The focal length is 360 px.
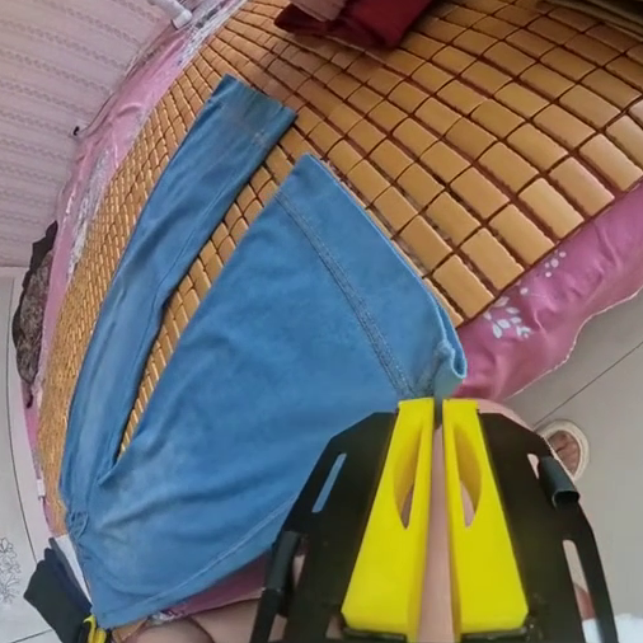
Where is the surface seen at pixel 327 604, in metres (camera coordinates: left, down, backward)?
(0.002, 0.051, -0.053)

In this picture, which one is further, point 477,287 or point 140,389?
point 140,389

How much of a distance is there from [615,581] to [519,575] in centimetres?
76.4

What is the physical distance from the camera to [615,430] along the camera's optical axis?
0.48m

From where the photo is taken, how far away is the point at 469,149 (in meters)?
0.22

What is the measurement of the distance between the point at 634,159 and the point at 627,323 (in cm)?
53.2

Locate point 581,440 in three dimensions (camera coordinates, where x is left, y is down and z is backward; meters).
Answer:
(-0.480, 0.210, -0.515)

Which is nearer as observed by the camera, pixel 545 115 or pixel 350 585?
pixel 350 585

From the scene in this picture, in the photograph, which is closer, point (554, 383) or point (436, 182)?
point (436, 182)

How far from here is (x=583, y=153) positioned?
0.554ft

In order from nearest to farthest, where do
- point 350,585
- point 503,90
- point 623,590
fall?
point 350,585 → point 503,90 → point 623,590

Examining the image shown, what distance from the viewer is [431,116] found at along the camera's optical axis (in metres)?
0.25

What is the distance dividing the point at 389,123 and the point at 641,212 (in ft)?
0.65

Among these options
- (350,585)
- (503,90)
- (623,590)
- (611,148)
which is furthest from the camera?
(623,590)

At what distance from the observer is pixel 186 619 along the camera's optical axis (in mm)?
534

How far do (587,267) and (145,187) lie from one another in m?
0.66

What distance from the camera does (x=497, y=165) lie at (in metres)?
0.20

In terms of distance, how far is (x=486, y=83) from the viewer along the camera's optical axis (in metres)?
0.22

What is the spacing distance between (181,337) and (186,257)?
9.7cm

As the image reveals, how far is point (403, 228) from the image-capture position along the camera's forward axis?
242mm

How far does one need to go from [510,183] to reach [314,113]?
21.7 cm

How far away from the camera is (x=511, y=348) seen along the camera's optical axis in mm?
218

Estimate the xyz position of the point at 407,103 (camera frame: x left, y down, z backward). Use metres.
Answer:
(-0.056, -0.180, -0.265)
